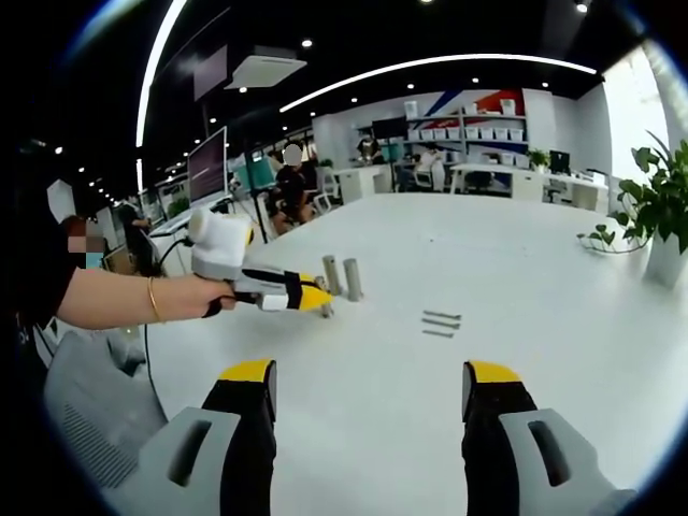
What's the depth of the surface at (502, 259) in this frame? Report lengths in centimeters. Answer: 38.8 cm
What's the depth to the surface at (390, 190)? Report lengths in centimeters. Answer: 401.4 cm
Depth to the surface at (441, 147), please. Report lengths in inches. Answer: 176.8 in
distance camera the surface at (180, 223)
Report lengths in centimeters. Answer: 48.3 cm
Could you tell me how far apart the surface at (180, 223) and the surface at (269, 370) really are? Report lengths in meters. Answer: 0.596 m
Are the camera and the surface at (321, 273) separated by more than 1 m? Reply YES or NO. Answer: NO
